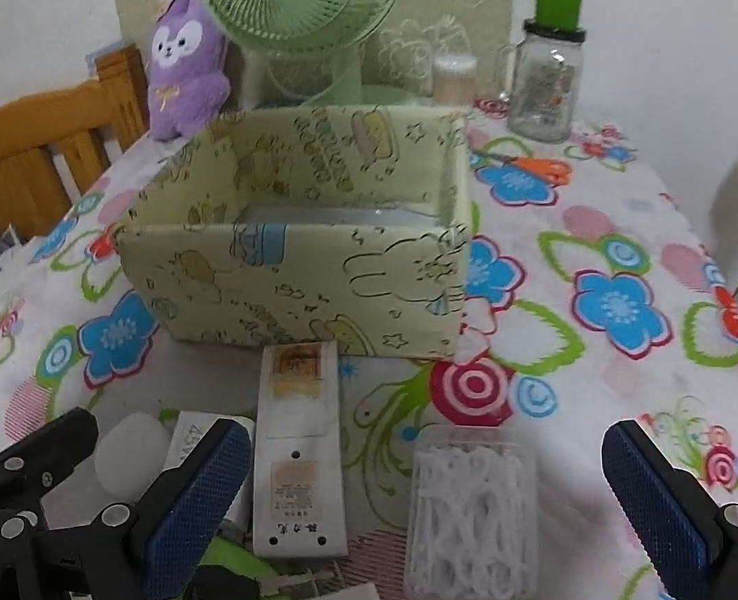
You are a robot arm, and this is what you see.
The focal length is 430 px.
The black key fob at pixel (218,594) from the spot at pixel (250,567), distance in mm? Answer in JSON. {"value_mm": 22}
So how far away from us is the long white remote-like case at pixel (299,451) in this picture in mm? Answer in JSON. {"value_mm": 199}
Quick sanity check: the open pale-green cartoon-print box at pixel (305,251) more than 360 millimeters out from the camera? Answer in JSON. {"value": false}
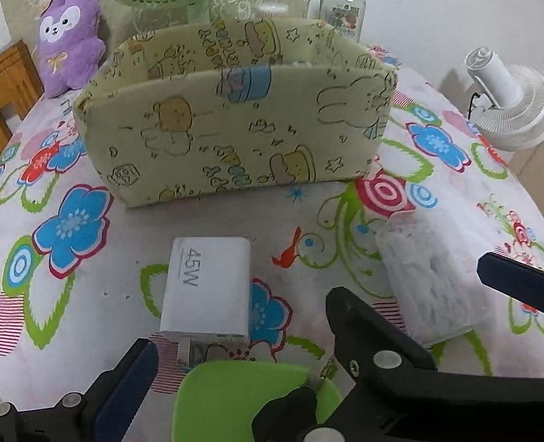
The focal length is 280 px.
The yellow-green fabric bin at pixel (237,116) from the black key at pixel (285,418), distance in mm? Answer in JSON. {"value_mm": 159}
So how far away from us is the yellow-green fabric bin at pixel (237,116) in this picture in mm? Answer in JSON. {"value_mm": 150}
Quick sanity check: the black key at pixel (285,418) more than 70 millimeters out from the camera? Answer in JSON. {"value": true}
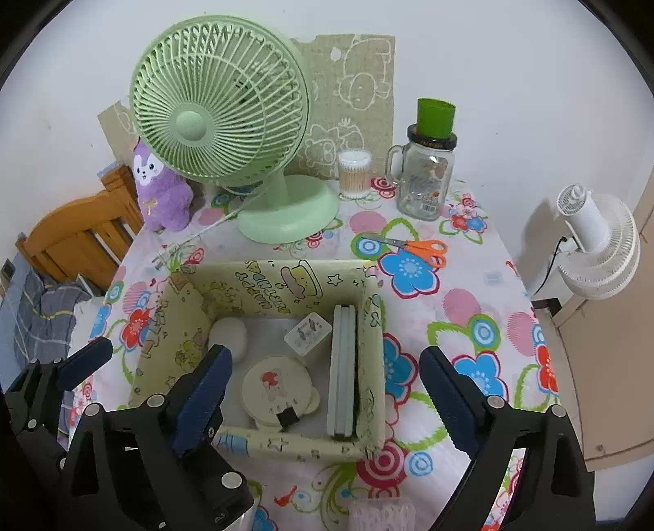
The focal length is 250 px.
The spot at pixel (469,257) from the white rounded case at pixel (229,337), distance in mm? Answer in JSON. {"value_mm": 334}
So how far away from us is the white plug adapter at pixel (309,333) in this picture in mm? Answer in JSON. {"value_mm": 221}
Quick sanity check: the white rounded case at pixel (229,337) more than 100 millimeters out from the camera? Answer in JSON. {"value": true}
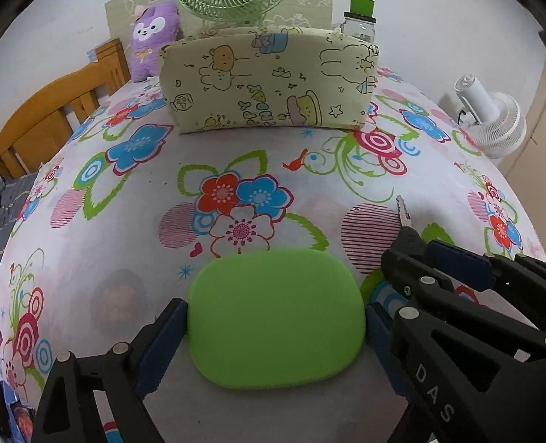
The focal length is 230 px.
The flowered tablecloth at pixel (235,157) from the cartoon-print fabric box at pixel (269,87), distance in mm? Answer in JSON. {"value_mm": 71}
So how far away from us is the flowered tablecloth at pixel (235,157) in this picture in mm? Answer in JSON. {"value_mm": 188}
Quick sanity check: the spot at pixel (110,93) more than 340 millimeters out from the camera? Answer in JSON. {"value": true}
